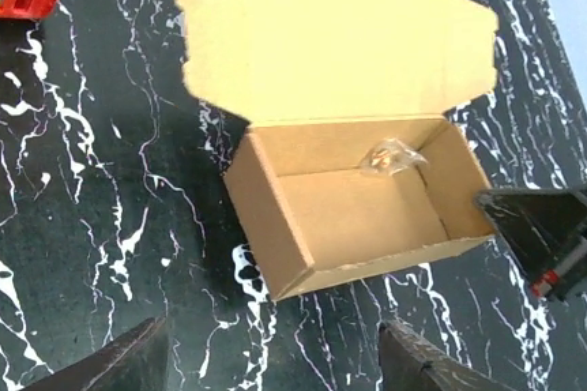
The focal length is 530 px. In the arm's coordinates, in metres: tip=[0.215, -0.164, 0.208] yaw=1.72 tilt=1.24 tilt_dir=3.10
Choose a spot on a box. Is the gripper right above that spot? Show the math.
Box: pixel (341, 47)
Spot straight below the gripper: (105, 387)
Offset right in the image: about 0.101 m
Offset up in the image: about 0.214 m
Image right, in the arm's axes = (cos(yaw), sin(yaw)) = (cos(1.72), sin(1.72)) = (-0.149, 0.989)
Image up, in the arm's axes = (-sin(yaw), cos(yaw)) = (-0.989, -0.149)
Move = offset right * image right + offset up * image up = 0.101 * (-0.149, 0.989) + 0.214 * (-0.989, -0.149) = (-0.227, 0.068) m
Goal = tip + move = (0.215, -0.164) + (-0.227, 0.068) = (-0.012, -0.096) m
Distance to move = sqrt((-0.227)^2 + 0.068^2) = 0.237 m
Lined up (within 0.02 m)? 0.237 >= 0.02, so no
